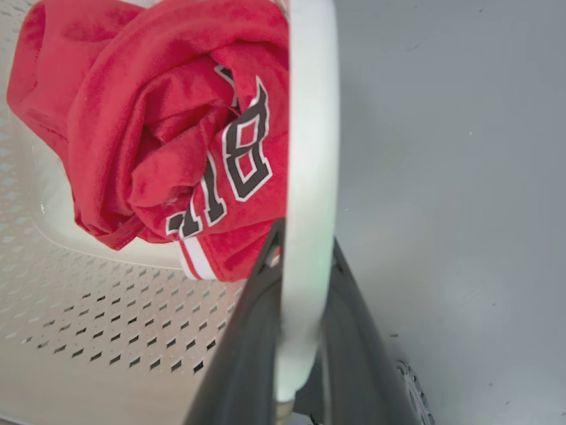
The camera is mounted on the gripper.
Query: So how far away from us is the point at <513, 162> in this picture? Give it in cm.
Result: The point at <513, 162> is at a depth of 39.0 centimeters.
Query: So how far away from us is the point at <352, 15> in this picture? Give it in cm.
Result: The point at <352, 15> is at a depth of 40.6 centimeters.
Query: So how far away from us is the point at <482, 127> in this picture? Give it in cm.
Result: The point at <482, 127> is at a depth of 39.2 centimeters.
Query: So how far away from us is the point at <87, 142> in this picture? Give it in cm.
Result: The point at <87, 142> is at a depth of 17.3 centimeters.
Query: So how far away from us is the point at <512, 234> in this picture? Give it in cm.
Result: The point at <512, 234> is at a depth of 40.6 centimeters.
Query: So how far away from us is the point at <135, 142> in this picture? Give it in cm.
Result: The point at <135, 142> is at a depth of 17.4 centimeters.
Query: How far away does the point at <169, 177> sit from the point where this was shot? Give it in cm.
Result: Looking through the camera, the point at <169, 177> is about 17.5 centimeters away.
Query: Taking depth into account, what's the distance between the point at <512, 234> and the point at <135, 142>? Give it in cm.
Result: Going straight from the point at <512, 234> to the point at <135, 142> covers 45.7 centimeters.
